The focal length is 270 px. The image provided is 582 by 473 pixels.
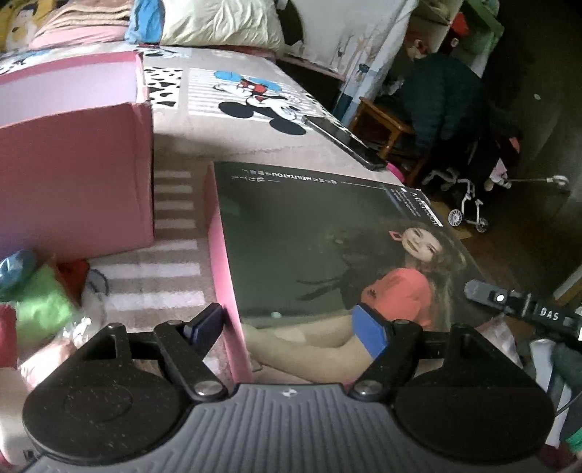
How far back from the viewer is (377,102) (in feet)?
4.83

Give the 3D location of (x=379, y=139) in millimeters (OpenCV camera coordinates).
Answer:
(563, -635, 1536)

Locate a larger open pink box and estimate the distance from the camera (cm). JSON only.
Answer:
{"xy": [73, 174], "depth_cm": 10.7}

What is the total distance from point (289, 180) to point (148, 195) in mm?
130

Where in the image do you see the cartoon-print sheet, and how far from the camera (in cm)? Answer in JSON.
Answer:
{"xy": [254, 98], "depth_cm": 48.9}

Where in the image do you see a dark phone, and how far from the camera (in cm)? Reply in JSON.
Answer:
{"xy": [346, 142], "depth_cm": 45.0}

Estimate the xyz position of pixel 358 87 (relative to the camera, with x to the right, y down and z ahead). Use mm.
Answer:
(423, -938, 1419)

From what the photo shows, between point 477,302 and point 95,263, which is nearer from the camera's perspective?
point 95,263

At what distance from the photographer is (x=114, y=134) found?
0.356 feet

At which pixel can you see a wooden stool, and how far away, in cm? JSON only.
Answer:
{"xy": [391, 140], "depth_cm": 125.2}

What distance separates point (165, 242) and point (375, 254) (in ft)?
0.53

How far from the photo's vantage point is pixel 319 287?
167 mm

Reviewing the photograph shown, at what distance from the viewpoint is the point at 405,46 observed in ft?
4.10

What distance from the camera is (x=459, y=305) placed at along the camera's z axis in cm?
20.1

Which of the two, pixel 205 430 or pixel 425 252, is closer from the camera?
pixel 205 430

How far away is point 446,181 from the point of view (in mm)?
1813

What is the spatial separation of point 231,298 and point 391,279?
0.12m

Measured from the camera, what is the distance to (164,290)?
163mm

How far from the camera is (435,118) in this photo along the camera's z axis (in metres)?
1.20

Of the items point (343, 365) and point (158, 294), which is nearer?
point (343, 365)

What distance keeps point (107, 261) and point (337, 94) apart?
171.0 cm
